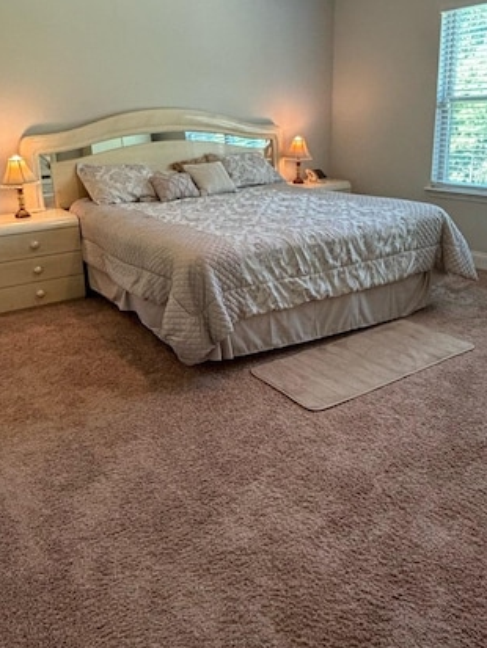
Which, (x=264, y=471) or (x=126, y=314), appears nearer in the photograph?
(x=264, y=471)

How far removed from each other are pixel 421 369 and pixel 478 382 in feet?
0.85

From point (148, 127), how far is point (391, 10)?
2.34m

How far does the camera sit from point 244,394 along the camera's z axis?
2663 millimetres

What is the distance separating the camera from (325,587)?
1.68 metres

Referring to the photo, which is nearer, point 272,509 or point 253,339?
point 272,509

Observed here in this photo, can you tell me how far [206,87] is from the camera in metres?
4.51

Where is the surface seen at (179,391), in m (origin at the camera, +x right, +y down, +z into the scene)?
(-0.31, 0.30, 2.68)

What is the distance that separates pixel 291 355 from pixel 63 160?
7.39ft

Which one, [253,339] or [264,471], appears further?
[253,339]

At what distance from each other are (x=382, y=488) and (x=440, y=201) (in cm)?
331

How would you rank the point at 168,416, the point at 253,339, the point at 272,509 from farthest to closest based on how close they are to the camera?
the point at 253,339 > the point at 168,416 > the point at 272,509

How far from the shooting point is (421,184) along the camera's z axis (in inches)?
189

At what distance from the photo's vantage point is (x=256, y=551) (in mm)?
1800

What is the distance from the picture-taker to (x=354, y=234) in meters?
3.05

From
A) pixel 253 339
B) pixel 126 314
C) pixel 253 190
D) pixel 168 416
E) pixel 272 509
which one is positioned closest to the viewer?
pixel 272 509

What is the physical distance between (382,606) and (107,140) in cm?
353

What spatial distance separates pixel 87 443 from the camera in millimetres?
2314

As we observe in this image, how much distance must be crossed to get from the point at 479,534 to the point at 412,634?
47cm

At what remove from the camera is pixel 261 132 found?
15.7 ft

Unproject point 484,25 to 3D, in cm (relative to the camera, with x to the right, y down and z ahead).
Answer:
(180, -226, 405)

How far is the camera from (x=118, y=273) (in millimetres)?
3267

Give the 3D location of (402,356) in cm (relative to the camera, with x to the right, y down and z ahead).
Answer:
(83, 15, 300)
